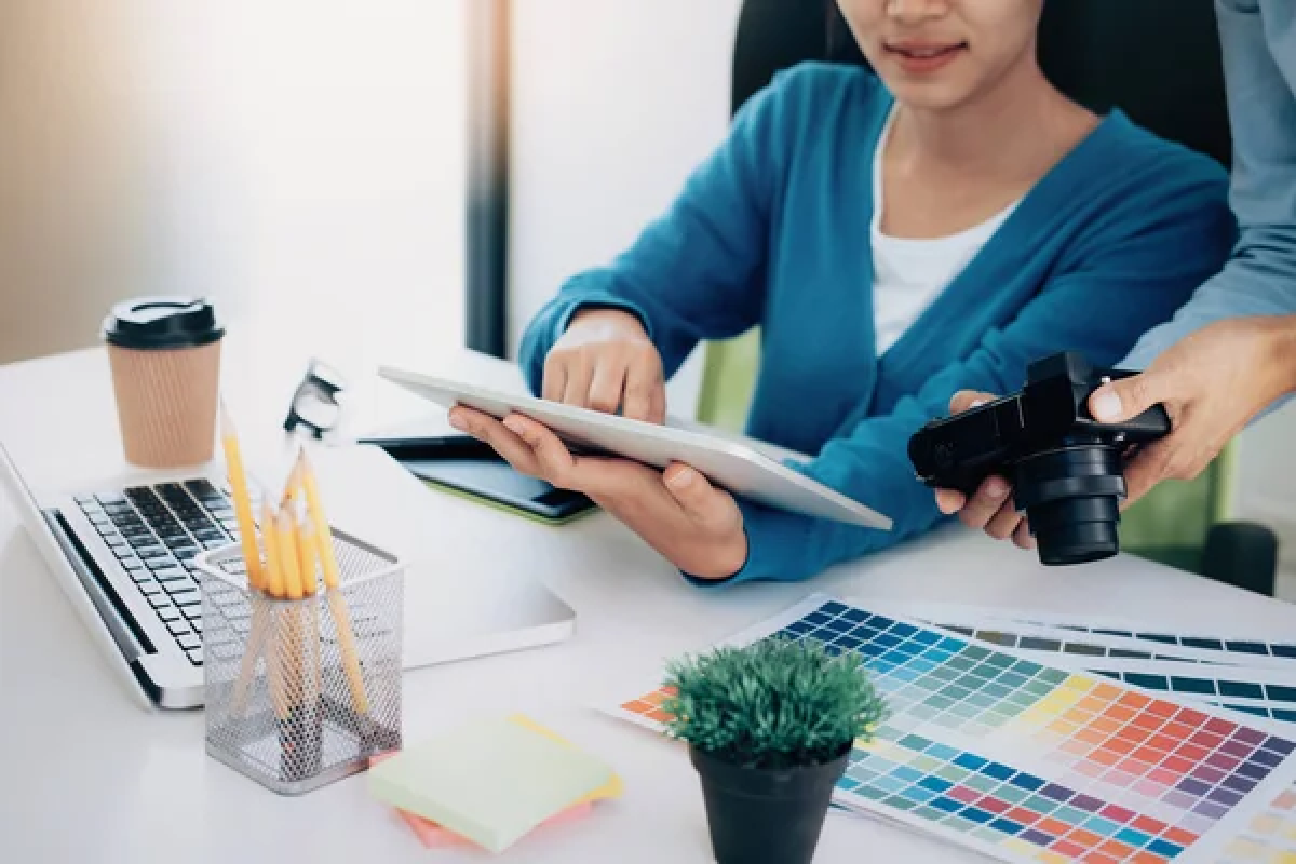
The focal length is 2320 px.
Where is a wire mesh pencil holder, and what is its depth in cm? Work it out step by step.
Pixel: (303, 670)
Opposite edges: (275, 791), (333, 532)
Size in pixels = √((333 − 275)² + (791 − 532)²) = 265 px
True size ≈ 12.0 cm
Depth = focal length × true size / size in pixels = 2320 × 12.0 / 265 = 105.1 cm
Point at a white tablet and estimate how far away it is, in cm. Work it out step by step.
Pixel: (655, 446)
Opposite edges: (383, 368), (888, 519)
Size in pixels = √((888 − 383)² + (519 − 368)²) = 527 px
True size ≈ 27.2 cm
Depth = focal length × true size / size in pixels = 2320 × 27.2 / 527 = 119.7 cm
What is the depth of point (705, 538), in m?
1.232
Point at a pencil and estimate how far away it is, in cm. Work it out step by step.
Pixel: (333, 586)
Opposite edges: (303, 450), (363, 713)
Size in pixels = √((363 − 303)² + (713 − 450)²) = 270 px
True size ≈ 12.2 cm
Depth = focal length × true size / size in pixels = 2320 × 12.2 / 270 = 104.8 cm
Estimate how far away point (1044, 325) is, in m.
1.484
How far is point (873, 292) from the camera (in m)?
1.654
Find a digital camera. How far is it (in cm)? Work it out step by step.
Pixel: (1044, 456)
Opposite edges: (919, 430), (1124, 476)
Size in pixels = √((1124 − 919)² + (476 − 430)²) = 210 px
True size ≈ 10.3 cm
Depth = focal length × true size / size in pixels = 2320 × 10.3 / 210 = 113.8 cm
